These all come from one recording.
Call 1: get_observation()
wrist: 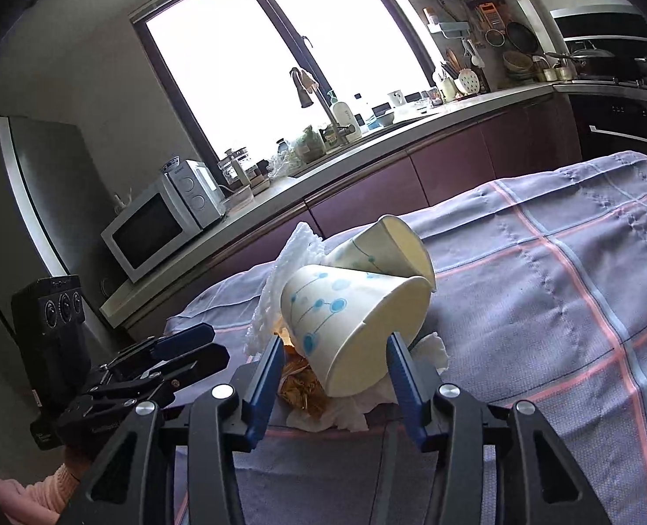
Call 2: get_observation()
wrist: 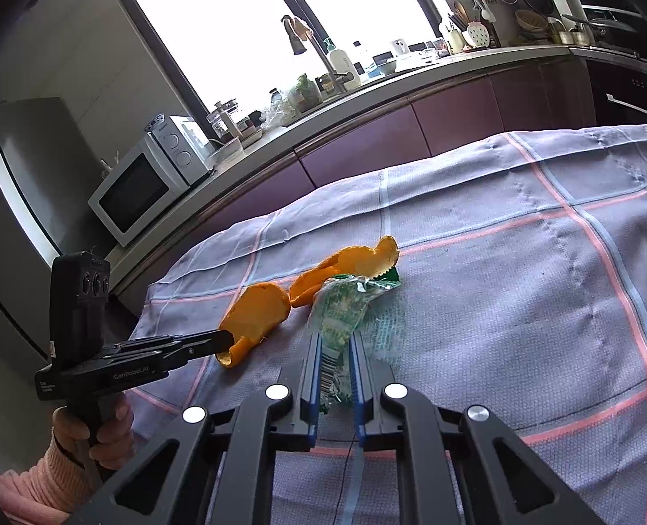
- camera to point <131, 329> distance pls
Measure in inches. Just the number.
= 28.9
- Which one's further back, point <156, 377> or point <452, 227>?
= point <452, 227>
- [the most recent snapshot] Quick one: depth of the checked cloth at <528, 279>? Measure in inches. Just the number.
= 5.1
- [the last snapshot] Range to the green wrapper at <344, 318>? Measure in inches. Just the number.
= 5.1
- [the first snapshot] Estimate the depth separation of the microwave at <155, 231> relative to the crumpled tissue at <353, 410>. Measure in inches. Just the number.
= 26.3
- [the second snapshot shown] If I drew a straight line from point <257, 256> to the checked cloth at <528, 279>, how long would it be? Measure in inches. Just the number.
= 11.2
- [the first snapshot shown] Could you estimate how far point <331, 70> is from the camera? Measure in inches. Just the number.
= 47.3
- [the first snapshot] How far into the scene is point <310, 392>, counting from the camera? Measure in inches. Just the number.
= 6.6
